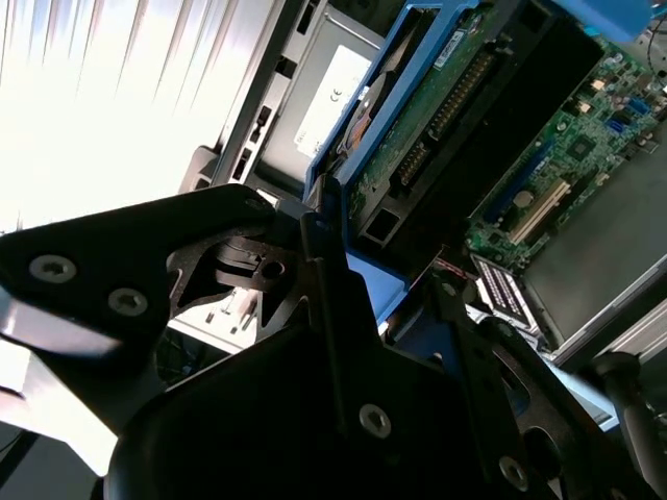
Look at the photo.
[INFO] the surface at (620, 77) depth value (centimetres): 39
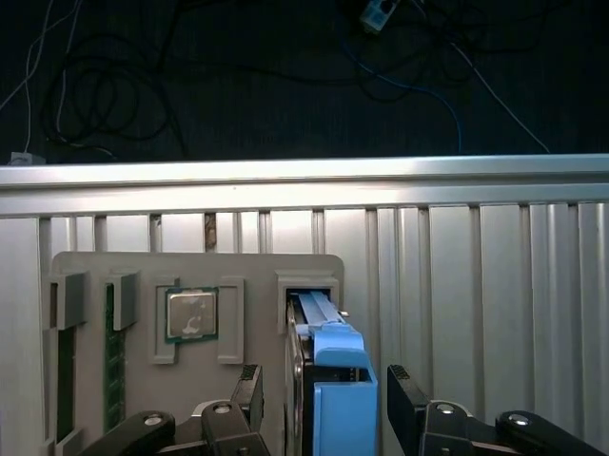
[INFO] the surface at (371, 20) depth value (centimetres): 112
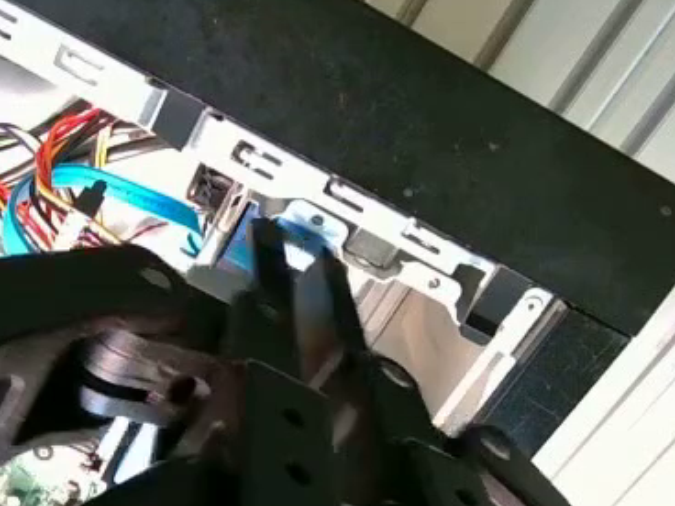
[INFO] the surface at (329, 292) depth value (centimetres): 15
